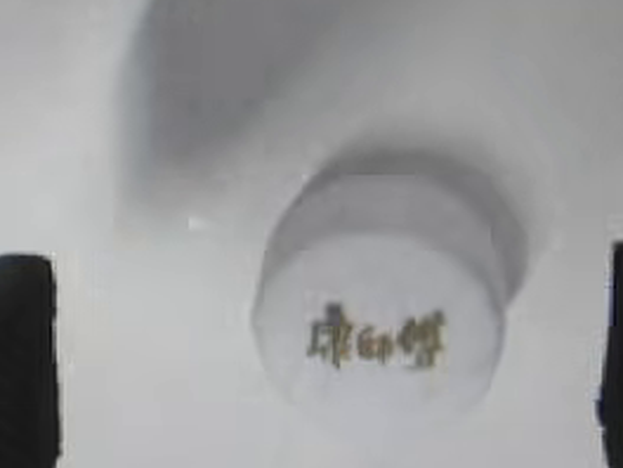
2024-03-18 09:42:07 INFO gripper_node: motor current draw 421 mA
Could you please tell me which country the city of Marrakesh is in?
Morocco
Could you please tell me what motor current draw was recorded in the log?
The recorded motor current draw was 421 mA.
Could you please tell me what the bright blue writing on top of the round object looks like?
The writing is actually gold-brown rather than bright blue, and it looks like Chinese characters.
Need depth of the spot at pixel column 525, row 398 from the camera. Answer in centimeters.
14.7
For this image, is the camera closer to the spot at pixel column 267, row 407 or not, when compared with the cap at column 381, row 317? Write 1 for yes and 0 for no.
0
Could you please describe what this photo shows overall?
A round white object that looks like a bottle cap sits on a pale, plain surface, with gold-brown characters printed on its top. Dark gripper fingers can be seen at the left and right edges. A soft grey shadow falls across the upper part of the scene.
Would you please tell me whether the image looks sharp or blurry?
The image looks rather blurry, with soft edges and little fine detail.
